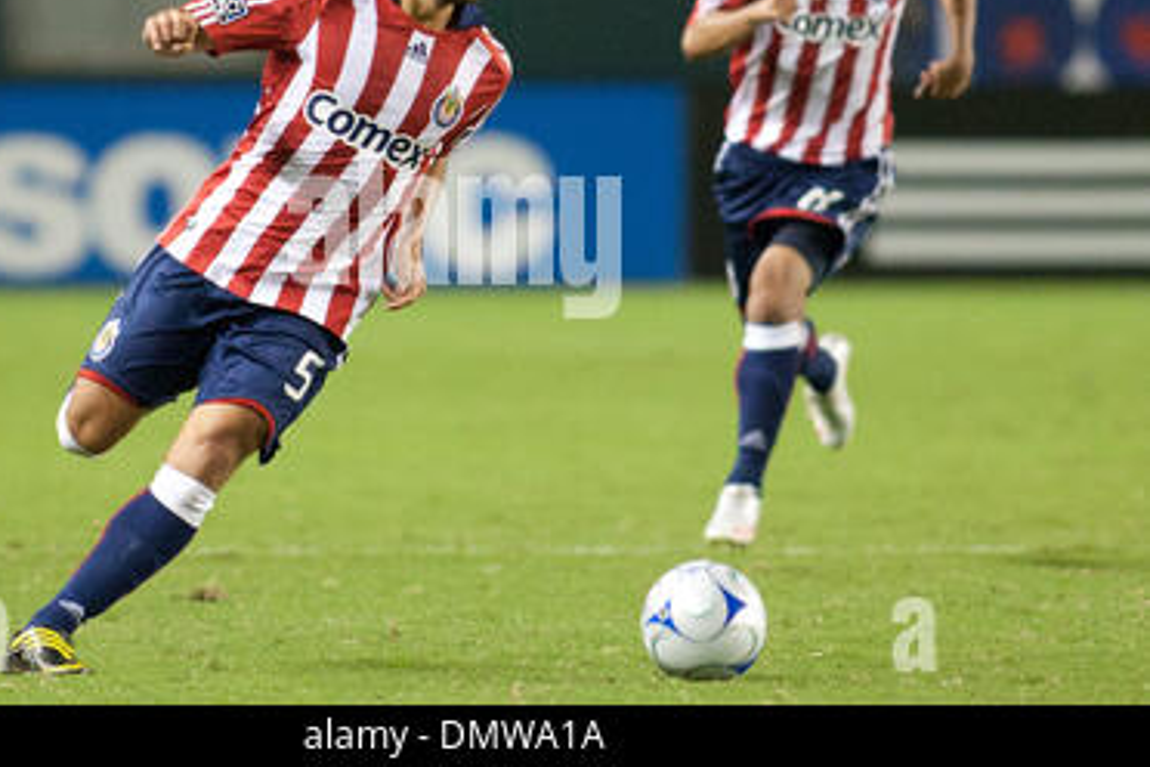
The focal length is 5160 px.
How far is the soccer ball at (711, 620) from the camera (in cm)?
1115.6
